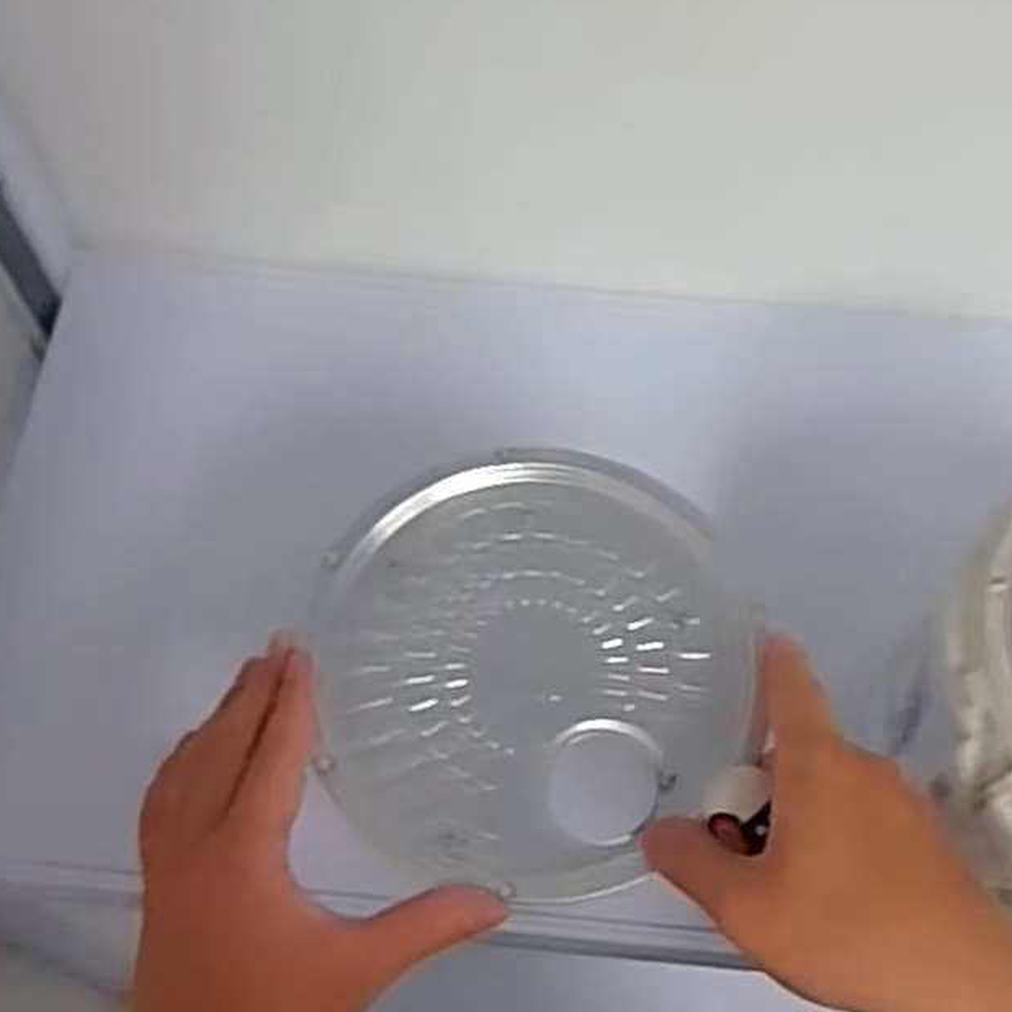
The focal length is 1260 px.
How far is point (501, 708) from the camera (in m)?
0.488
